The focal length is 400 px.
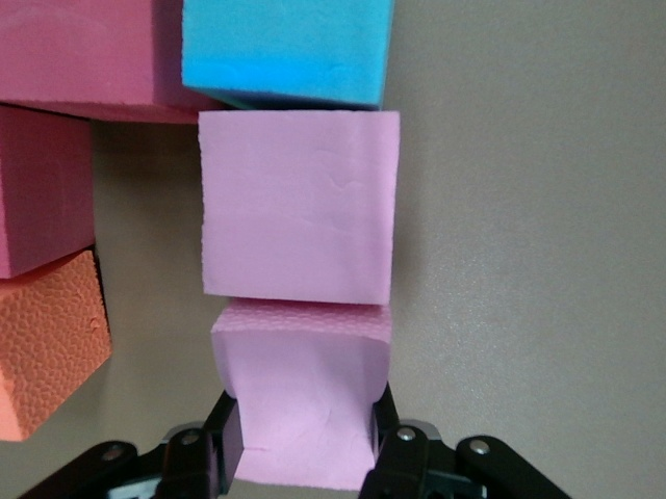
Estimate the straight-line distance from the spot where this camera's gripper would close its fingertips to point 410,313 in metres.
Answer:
0.061

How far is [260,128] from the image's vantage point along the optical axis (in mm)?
122

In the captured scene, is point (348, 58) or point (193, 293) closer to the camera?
point (348, 58)

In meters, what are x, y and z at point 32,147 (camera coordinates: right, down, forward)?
(-0.114, -0.039, 0.150)

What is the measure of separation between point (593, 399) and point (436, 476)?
0.429 ft

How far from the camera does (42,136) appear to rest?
0.155m

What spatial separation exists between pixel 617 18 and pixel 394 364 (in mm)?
173

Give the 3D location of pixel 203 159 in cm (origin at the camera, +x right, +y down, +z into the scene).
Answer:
(-4.1, -2.9, 12.5)

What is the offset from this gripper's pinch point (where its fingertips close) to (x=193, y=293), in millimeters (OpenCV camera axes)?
(-60, -39, 35)

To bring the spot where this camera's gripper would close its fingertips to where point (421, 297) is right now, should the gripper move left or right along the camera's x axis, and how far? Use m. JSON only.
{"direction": "right", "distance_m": 0.051}

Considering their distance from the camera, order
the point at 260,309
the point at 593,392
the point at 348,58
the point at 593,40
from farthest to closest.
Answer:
the point at 593,392
the point at 593,40
the point at 260,309
the point at 348,58

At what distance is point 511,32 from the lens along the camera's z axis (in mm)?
163

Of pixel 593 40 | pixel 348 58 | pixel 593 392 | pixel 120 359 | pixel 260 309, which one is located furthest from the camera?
pixel 120 359

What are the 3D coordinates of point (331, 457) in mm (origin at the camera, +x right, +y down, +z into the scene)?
(-1, 74, 144)

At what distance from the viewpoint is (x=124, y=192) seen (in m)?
0.192

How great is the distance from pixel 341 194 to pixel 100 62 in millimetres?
84

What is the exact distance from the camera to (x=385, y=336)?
13.1cm

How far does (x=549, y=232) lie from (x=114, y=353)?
0.223 meters

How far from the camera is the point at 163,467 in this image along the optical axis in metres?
0.101

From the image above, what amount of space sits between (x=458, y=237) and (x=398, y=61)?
0.080 metres

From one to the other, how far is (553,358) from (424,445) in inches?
4.33

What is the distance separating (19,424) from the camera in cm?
15.5

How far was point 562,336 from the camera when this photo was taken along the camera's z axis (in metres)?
0.186

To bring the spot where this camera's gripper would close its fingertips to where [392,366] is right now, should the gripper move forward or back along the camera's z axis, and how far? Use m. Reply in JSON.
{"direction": "forward", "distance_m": 0.033}

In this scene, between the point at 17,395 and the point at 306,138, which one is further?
the point at 17,395

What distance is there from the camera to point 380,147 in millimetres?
119
